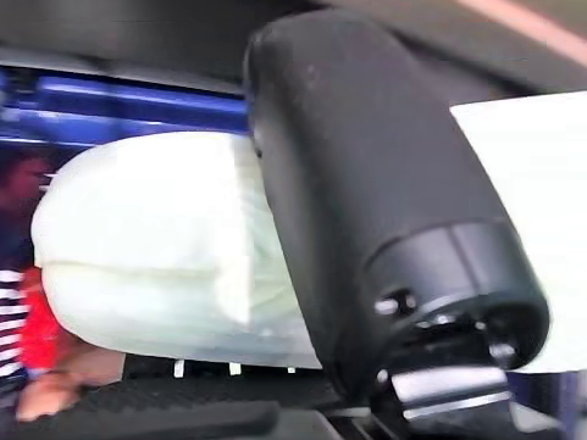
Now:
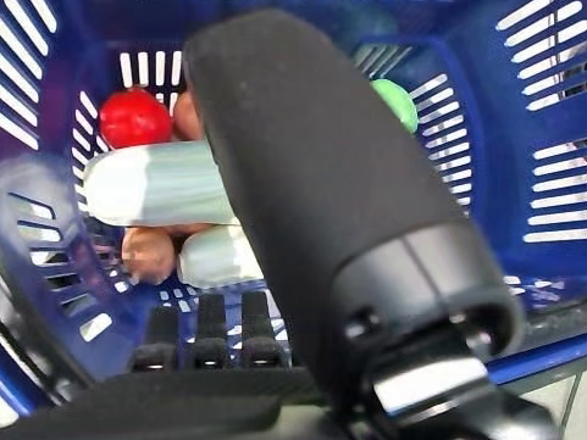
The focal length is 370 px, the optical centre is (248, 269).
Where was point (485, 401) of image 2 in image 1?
on the gripper
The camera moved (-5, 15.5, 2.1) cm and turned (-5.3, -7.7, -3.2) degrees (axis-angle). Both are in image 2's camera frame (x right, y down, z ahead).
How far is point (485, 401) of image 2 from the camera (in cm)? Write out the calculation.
In image 1: it moves with the camera, so can't triangulate
Depth ≈ 5.6 cm
